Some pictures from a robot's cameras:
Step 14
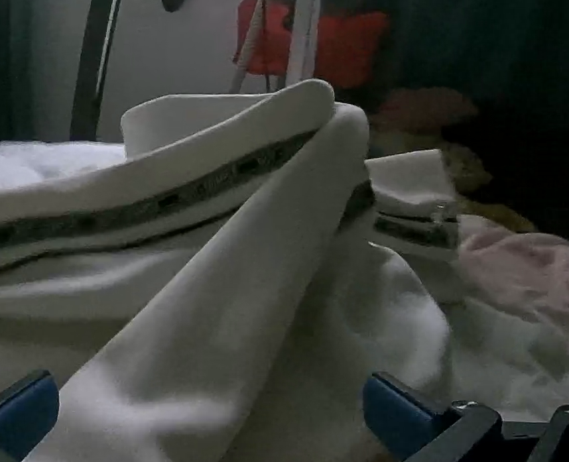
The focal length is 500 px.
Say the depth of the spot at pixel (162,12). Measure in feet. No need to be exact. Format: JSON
{"answer_ft": 5}
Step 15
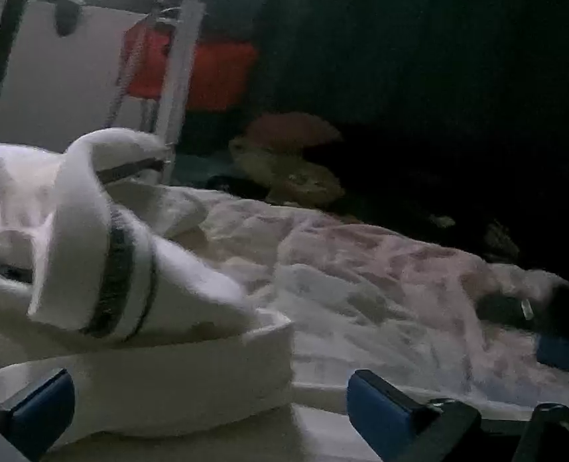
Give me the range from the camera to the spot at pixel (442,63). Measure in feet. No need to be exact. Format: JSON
{"answer_ft": 5}
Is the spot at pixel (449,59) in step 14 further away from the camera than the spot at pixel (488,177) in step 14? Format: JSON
{"answer": true}
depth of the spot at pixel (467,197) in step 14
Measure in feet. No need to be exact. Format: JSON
{"answer_ft": 4}
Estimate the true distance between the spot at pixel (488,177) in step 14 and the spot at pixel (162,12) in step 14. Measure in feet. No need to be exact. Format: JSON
{"answer_ft": 4}
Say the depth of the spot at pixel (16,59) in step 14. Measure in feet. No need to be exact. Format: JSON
{"answer_ft": 5}
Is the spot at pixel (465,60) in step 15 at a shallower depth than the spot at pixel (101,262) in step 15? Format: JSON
{"answer": false}
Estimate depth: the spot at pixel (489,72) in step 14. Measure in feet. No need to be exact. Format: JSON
{"answer_ft": 4}
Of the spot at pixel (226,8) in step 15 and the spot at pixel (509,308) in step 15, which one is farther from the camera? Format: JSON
{"answer": "spot at pixel (226,8) in step 15"}
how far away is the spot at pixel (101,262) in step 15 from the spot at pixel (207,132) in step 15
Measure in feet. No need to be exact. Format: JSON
{"answer_ft": 4}
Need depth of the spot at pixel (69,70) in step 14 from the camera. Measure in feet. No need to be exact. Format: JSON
{"answer_ft": 5}
